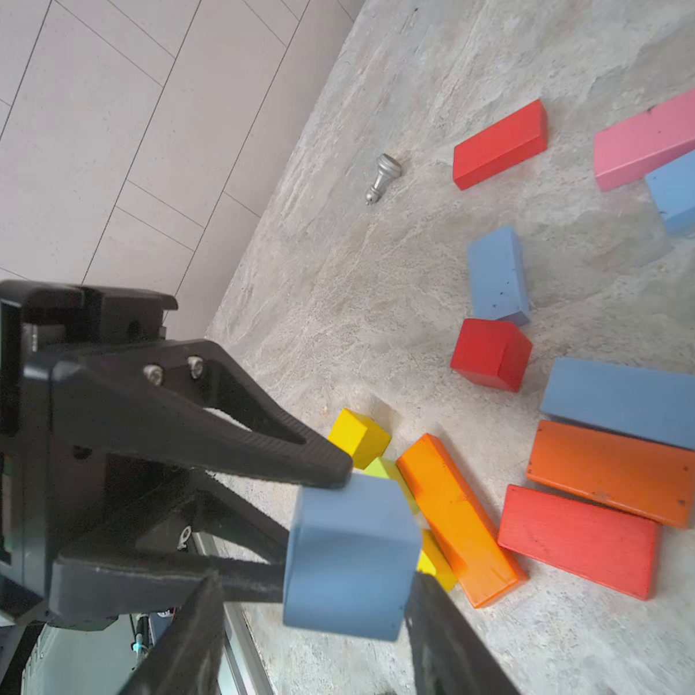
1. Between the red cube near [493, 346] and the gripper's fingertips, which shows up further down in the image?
The gripper's fingertips are further down in the image.
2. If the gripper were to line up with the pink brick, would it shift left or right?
Right.
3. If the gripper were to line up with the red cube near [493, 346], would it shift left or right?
Right.
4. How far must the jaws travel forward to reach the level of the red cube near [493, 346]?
Something like 14 cm.
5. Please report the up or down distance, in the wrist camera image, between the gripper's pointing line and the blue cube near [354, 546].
Just 1 cm up.
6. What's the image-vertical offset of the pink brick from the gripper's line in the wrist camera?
Around 10 cm up, I think.
